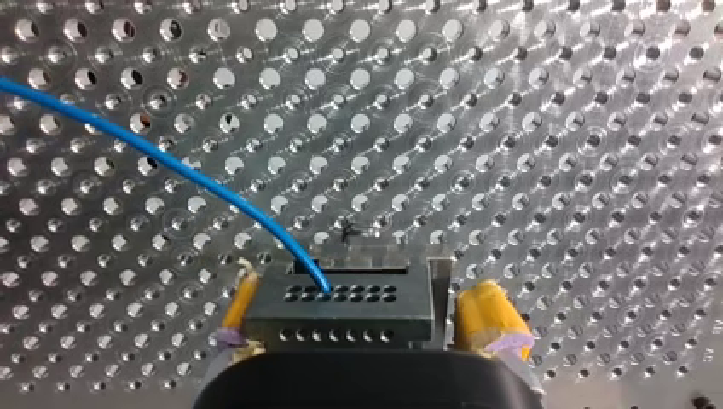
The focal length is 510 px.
> what is distance of the spot at (195, 242) to the camera
Give it in m. Format: JSON
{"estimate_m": 0.261}
> What's the z-distance of the spot at (60, 266) from the camera? Give it in m. Format: JSON
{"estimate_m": 0.264}
> From where this photo was taken, how far away is the spot at (63, 355)? Give it in m. Format: JSON
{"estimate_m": 0.286}
